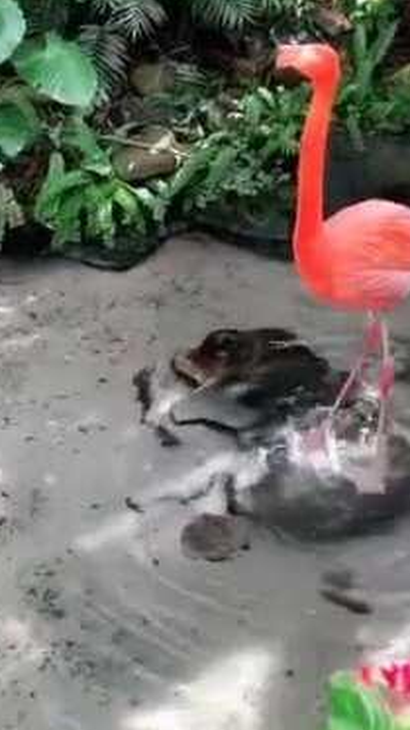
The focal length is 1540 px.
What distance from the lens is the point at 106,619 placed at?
281 centimetres

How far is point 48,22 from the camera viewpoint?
431cm

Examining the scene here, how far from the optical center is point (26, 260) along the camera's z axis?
410cm

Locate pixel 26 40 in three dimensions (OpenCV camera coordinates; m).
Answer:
(-0.49, -0.89, 4.19)

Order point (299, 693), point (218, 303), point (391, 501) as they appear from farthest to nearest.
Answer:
point (218, 303) > point (391, 501) > point (299, 693)

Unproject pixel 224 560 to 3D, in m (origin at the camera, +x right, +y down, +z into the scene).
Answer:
(0.04, 0.37, 2.96)

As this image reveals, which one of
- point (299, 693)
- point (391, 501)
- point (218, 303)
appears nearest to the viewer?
point (299, 693)

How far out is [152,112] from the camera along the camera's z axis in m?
4.41

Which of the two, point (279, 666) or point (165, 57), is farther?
point (165, 57)

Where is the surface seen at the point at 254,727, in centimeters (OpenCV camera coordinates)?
(8, 60, 256)

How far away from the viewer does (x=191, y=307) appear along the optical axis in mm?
3866

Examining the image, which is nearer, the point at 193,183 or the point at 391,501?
the point at 391,501

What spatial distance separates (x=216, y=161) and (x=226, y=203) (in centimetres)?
12

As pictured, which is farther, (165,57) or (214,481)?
(165,57)

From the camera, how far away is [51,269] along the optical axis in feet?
13.3

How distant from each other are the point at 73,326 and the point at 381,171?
42.7 inches

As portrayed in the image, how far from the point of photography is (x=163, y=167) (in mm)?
4257

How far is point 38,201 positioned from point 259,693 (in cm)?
187

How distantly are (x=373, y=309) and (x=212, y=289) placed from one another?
2.62 ft

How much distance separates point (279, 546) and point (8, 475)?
610mm

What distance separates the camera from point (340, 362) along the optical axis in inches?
142

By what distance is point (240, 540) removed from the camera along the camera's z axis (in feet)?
9.90

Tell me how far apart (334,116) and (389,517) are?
1.63m
